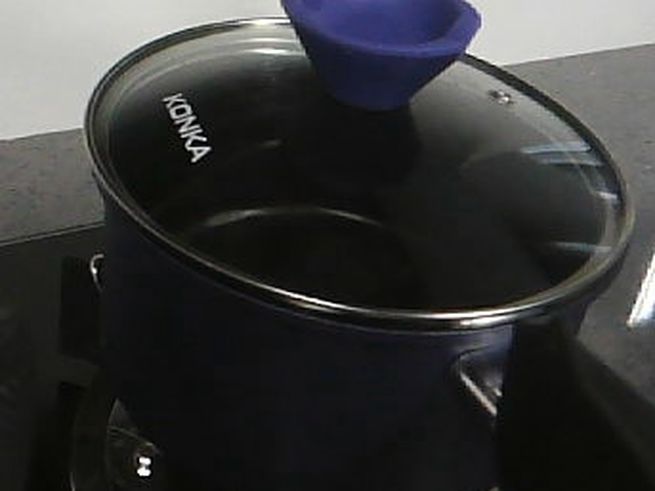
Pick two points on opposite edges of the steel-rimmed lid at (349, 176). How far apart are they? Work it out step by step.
Physical span ≈ 15.7 cm
Endpoints: (86, 125), (628, 231)
Span in pixels = sqrt((628 - 86)^2 + (231 - 125)^2) = 552 px
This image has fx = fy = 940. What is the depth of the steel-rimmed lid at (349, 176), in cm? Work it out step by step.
Distance from the camera = focal length * physical span / span in pixels = 940 * 15.7 / 552 = 26.7 cm
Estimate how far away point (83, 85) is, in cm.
55.4
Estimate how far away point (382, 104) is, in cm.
27.3
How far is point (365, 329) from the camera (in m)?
0.219
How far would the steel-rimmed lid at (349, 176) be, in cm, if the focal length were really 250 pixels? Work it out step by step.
Distance from the camera = focal length * physical span / span in pixels = 250 * 15.7 / 552 = 7.1 cm
